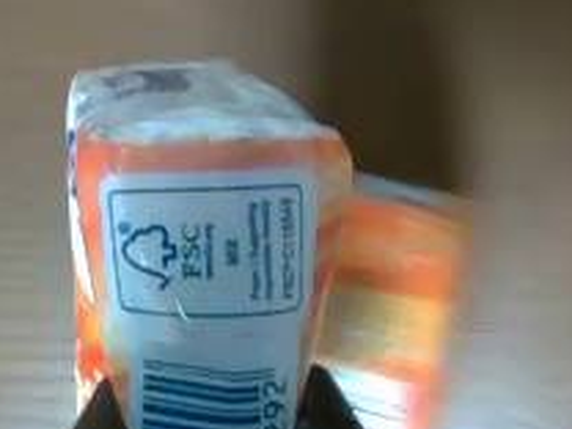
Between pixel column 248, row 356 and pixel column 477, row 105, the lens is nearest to pixel column 248, row 356.
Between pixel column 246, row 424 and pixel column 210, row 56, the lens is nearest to pixel column 246, row 424.
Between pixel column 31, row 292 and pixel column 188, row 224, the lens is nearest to pixel column 188, row 224.
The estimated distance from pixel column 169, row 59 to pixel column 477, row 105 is 0.067 m.
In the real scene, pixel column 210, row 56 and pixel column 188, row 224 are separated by 0.130 m, point to point.
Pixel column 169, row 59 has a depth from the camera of 0.197 m.
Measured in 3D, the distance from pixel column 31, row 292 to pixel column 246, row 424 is 0.145 m.
